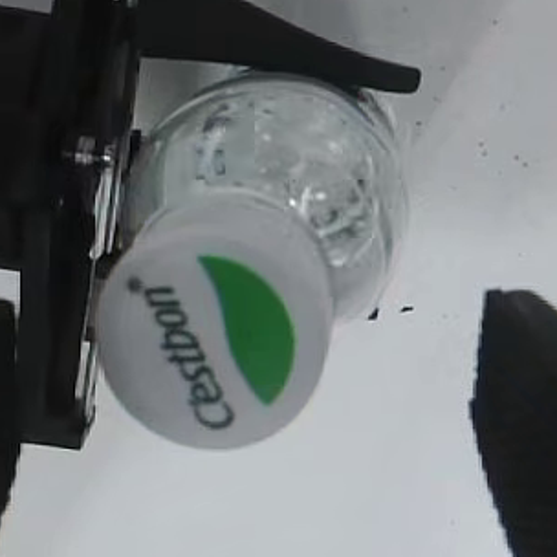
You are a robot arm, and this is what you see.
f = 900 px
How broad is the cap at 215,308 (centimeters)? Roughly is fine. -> about 3cm
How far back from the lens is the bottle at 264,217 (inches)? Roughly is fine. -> about 5in
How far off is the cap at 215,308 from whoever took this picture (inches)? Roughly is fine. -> about 5in
